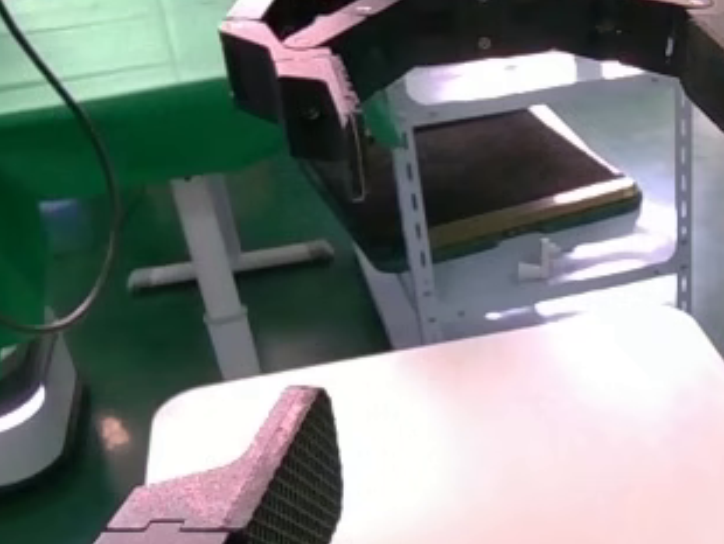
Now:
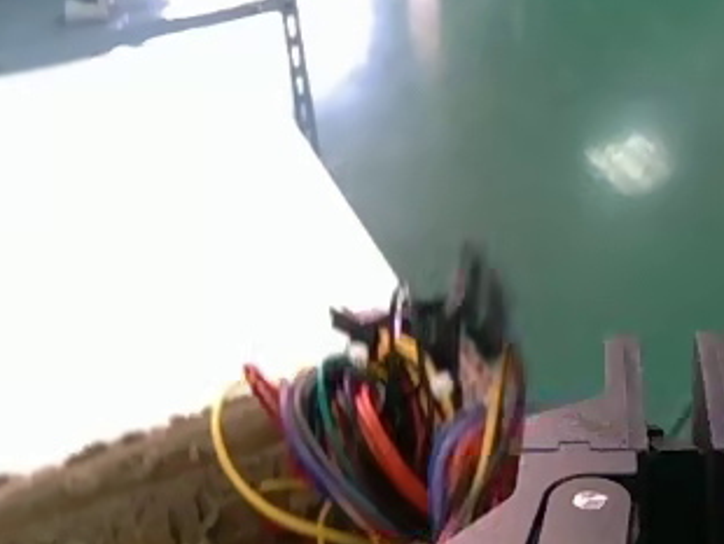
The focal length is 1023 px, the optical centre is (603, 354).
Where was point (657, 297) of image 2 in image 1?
out of view
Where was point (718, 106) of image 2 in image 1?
out of view
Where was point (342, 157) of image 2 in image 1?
hidden
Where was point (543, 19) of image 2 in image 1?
out of view
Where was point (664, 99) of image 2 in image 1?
out of view
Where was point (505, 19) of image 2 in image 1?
out of view
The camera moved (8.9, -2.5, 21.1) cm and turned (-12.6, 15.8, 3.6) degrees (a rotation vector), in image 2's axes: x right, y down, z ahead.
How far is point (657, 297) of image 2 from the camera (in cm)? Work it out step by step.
Match in image 1: out of view, so can't triangulate
Depth by eye ~ 171.2 cm
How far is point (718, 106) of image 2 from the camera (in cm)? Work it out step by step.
Match in image 1: out of view, so can't triangulate
Depth by eye ~ 214.5 cm
